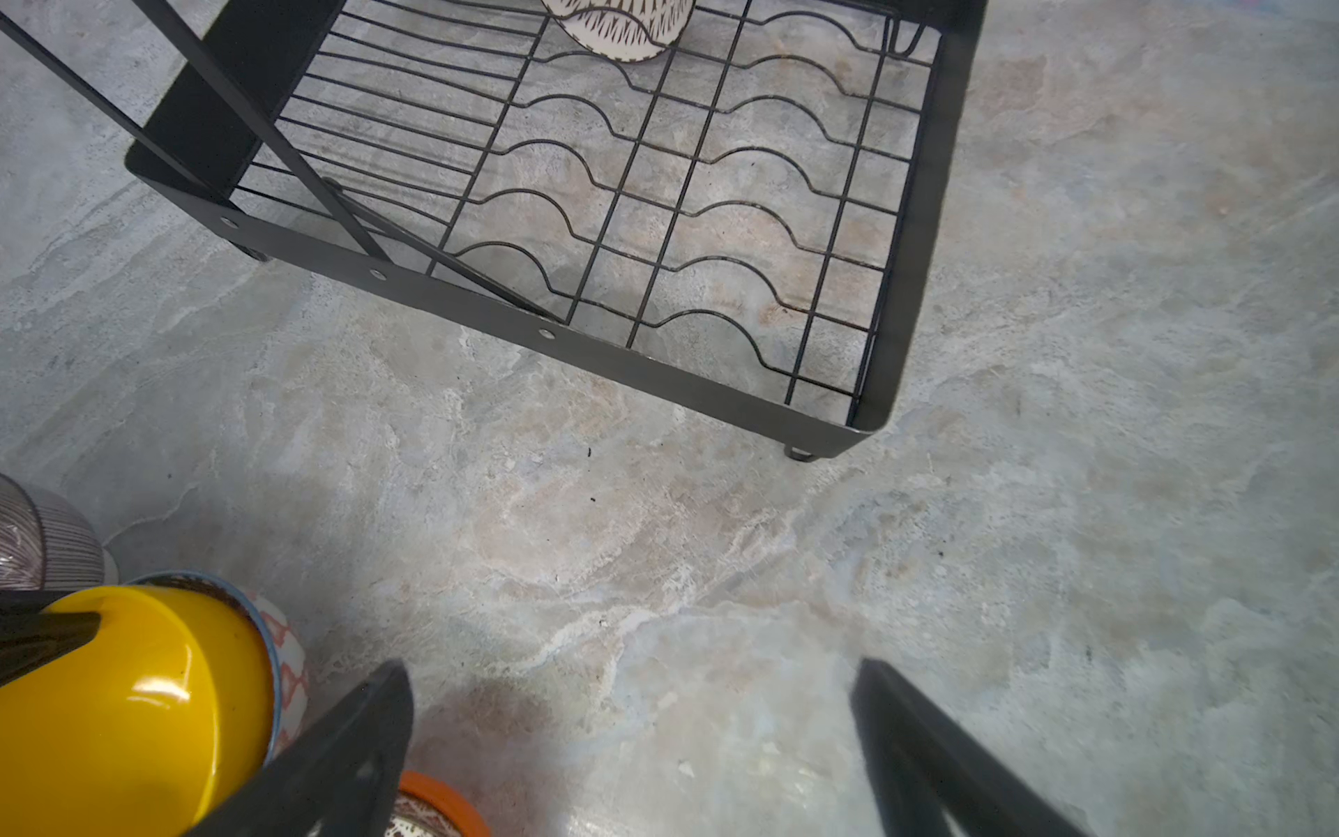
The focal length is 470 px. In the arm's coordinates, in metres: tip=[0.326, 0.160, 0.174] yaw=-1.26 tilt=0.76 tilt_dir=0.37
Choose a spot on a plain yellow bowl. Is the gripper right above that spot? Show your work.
Plain yellow bowl: pixel (137, 725)
Where the gripper would land: (644, 612)
Offset right in the picture: about -0.224 m
Offset up in the picture: about -0.041 m
Picture right, in the arm's axes = (cos(yaw), sin(yaw)) = (cos(-1.26), sin(-1.26)) = (0.306, -0.952)
Picture up, in the arm's axes = (-sin(yaw), cos(yaw)) = (0.952, 0.306)
Move = offset right * picture right + offset up * picture up = -0.224 * (0.306, -0.952) + (-0.041) * (0.952, 0.306) = (-0.108, 0.201) m
New position = tip + move = (0.326, 0.160) + (-0.108, 0.201) = (0.218, 0.361) m
Length of the move = sqrt((-0.108)^2 + 0.201^2) = 0.228 m
Lined up (within 0.02 m)? 0.228 >= 0.02, so no
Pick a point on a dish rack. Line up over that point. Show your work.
Dish rack: pixel (676, 219)
Where the gripper would land: (644, 612)
Offset right in the picture: about 0.022 m
Offset up in the picture: about 0.213 m
Picture right, in the arm's axes = (cos(yaw), sin(yaw)) = (cos(-1.26), sin(-1.26)) = (0.306, -0.952)
Picture up, in the arm's axes = (-sin(yaw), cos(yaw)) = (0.952, 0.306)
Move = offset right * picture right + offset up * picture up = 0.022 * (0.306, -0.952) + 0.213 * (0.952, 0.306) = (0.210, 0.044) m
New position = tip + move = (0.326, 0.160) + (0.210, 0.044) = (0.536, 0.204) m
Length of the move = sqrt(0.210^2 + 0.044^2) = 0.215 m
Lined up before moving (within 0.02 m)? 0.215 >= 0.02, so no
